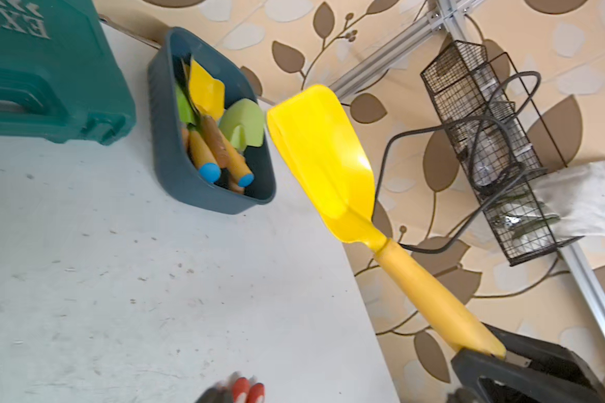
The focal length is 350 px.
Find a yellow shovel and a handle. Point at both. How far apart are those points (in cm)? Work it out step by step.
Yellow shovel: at (312, 131), depth ≈ 21.8 cm
Handle: at (443, 310), depth ≈ 22.3 cm
Gap across the image ≈ 13.6 cm
Depth gap = 22.3 − 21.8 = 0.5 cm
Straight-line distance = √(gap across the image² + depth gap²) = √(13.6² + 0.5²) = 13.6 cm
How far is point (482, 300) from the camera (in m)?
0.710
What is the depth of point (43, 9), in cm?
32.4
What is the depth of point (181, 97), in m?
0.486
